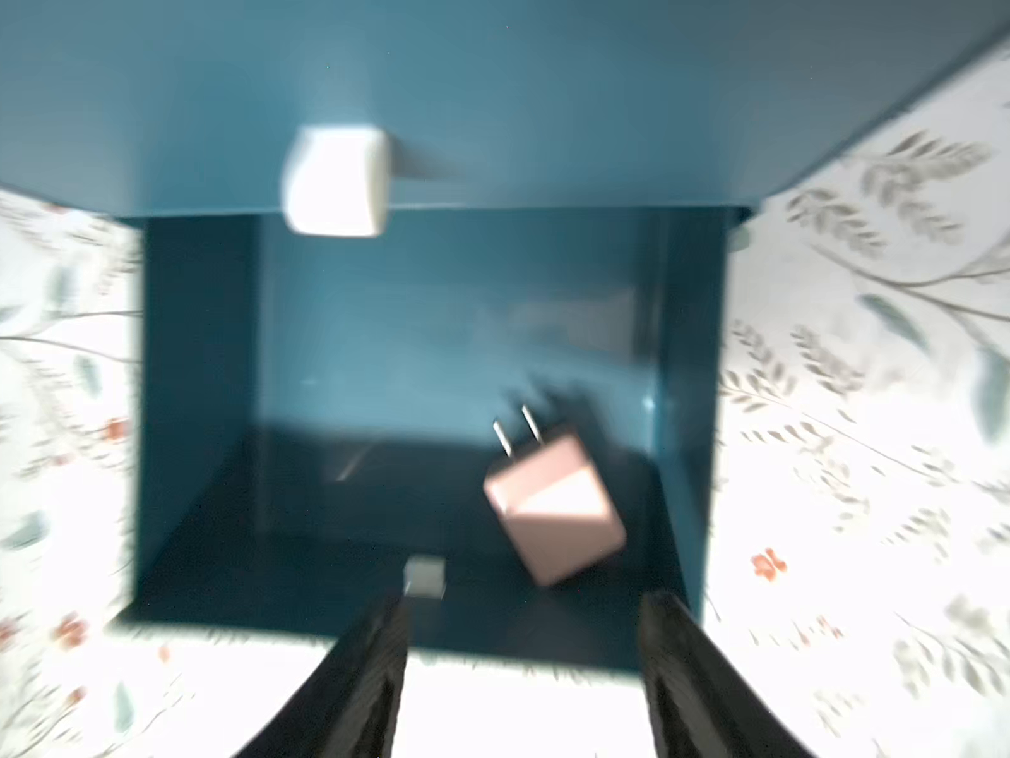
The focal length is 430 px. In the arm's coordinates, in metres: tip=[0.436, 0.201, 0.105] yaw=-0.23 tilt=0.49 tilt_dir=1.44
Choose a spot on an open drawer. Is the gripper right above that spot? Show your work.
Open drawer: at (197, 393)
Going straight down, the gripper lands at: (544, 520)
Error right in the image ≈ -0.133 m
Error up in the image ≈ 0.044 m
Image right, in the arm's axes = (cos(yaw), sin(yaw)) = (cos(-0.23), sin(-0.23)) = (0.974, -0.228)
Image up, in the arm's axes = (-sin(yaw), cos(yaw)) = (0.228, 0.974)
Move = error right · image right + error up · image up = -0.133 · (0.974, -0.228) + 0.044 · (0.228, 0.974) = (-0.120, 0.073) m
Goal = tip + move = (0.436, 0.201) + (-0.120, 0.073) = (0.316, 0.274) m
Distance to move = √((-0.120)² + 0.073²) = 0.140 m
Lined up (within 0.02 m)? 0.140 ≥ 0.02, so no
